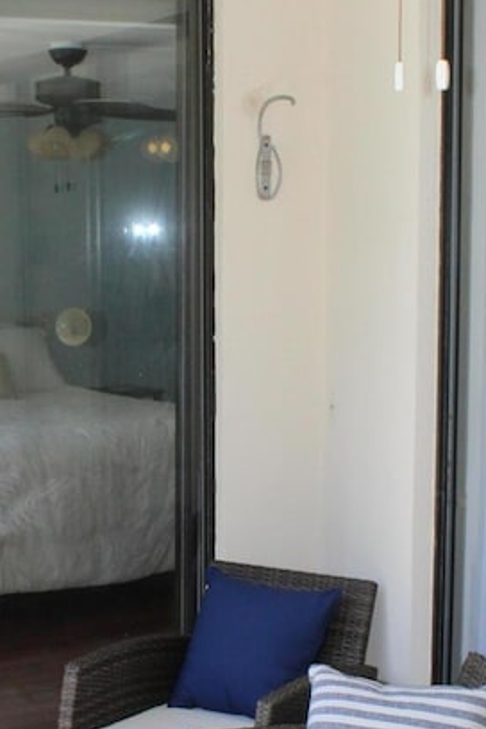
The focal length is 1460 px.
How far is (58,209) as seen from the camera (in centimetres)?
426

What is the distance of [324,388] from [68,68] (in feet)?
3.97

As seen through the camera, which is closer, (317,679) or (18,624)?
(317,679)

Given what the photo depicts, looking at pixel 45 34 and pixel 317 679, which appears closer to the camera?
pixel 317 679

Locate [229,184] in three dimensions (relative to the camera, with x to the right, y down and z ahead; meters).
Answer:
(-0.04, -0.52, 4.33)

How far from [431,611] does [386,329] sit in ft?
2.56

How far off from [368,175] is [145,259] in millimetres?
712

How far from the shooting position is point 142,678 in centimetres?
390

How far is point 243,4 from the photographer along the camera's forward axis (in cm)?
430

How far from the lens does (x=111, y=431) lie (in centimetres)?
441

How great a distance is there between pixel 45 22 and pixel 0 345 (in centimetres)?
94

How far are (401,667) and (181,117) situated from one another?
5.64 ft

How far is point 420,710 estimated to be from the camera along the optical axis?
3.13 meters

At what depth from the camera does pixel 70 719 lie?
3.70 metres

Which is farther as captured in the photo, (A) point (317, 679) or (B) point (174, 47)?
(B) point (174, 47)

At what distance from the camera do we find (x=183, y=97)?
4.36 m

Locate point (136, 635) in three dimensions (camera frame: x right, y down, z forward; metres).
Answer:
(-0.33, 0.84, 4.46)

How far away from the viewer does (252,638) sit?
3839 mm

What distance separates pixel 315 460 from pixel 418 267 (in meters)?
0.84

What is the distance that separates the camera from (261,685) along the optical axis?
378cm

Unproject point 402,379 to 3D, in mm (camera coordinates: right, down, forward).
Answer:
(430, 43, 3969)
